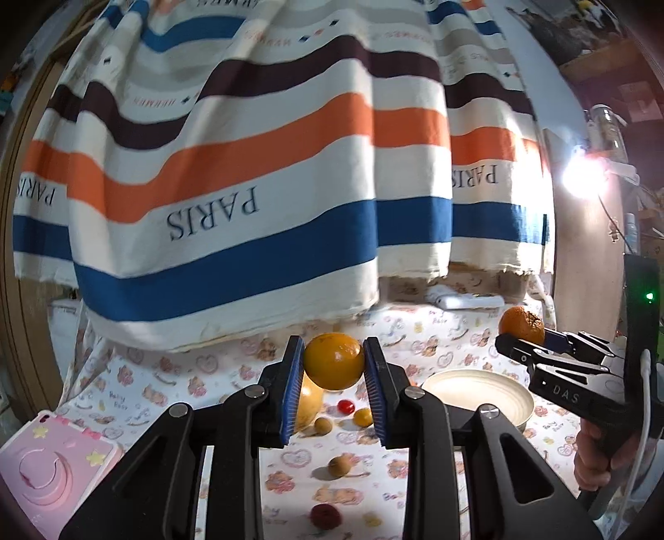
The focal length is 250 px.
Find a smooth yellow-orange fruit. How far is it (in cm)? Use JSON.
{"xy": [333, 357], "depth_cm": 10.7}
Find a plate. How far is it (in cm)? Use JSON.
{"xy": [467, 389], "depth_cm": 36.7}
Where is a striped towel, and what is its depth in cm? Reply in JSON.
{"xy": [229, 167], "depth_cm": 28.4}
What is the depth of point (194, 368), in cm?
32.9
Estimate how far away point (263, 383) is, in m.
0.085
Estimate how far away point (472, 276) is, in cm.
54.1
